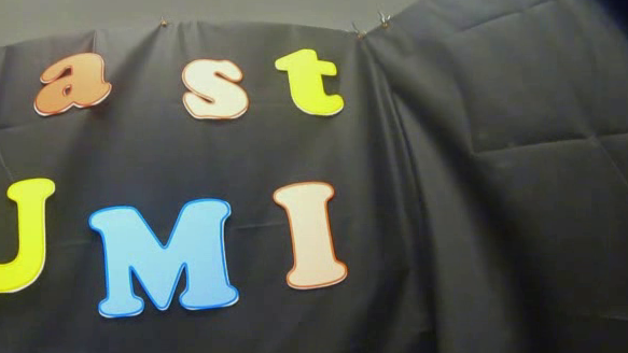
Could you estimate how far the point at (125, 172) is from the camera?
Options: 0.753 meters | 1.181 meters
0.753 meters
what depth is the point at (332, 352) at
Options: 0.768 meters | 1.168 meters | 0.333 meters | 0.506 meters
0.768 meters
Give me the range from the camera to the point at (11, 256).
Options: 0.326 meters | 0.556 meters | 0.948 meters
0.556 meters
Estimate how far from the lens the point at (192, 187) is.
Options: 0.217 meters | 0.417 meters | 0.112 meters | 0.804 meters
0.804 meters
